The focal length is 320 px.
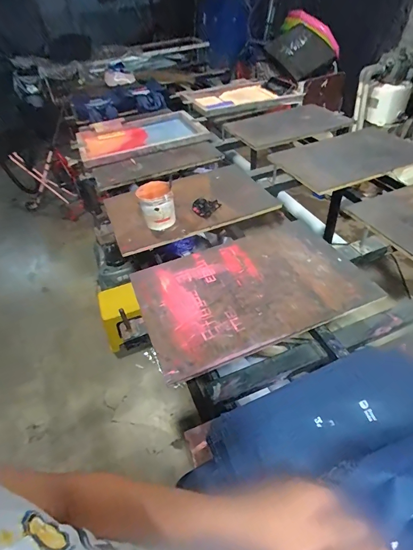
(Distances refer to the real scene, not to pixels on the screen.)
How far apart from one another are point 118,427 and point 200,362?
106.1 centimetres

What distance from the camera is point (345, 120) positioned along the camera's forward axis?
1918 millimetres

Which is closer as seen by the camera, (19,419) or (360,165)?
(360,165)

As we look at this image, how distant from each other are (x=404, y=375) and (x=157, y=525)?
52.8cm

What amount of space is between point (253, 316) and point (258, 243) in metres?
0.313

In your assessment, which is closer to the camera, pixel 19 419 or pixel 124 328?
pixel 124 328

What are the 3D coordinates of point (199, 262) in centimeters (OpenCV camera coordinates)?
(-2.2, -3.9, 100.4)

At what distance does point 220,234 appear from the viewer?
233.1cm

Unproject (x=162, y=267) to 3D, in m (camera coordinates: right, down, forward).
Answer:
(-0.136, -0.022, 1.006)

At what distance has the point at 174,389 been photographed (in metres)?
1.638

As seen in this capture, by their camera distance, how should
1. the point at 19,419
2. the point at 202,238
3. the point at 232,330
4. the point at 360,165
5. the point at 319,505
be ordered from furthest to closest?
the point at 202,238, the point at 19,419, the point at 360,165, the point at 232,330, the point at 319,505

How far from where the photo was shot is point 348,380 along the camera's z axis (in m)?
0.638

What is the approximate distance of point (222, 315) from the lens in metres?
0.843

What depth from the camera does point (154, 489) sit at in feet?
1.341

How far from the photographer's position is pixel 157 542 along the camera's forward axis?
35.5cm

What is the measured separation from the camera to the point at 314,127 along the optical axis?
192.2 cm

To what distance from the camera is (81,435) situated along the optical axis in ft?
5.084

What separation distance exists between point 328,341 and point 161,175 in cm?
115.6

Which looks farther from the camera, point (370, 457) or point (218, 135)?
point (218, 135)

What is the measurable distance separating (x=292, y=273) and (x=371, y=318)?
0.249m

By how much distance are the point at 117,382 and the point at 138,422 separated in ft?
0.876

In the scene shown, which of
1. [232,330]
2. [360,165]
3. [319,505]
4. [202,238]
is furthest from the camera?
[202,238]

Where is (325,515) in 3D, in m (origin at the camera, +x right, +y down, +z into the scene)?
(0.136, 0.273, 0.369)
